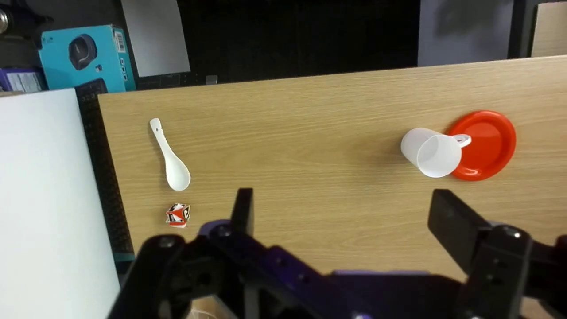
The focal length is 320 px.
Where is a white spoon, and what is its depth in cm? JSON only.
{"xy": [175, 166], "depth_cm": 62.0}
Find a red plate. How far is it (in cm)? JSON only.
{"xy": [491, 149], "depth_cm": 61.7}
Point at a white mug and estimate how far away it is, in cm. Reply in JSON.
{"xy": [436, 154], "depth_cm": 61.5}
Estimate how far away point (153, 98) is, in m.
0.590
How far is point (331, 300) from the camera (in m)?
0.075
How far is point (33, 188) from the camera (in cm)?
51.3
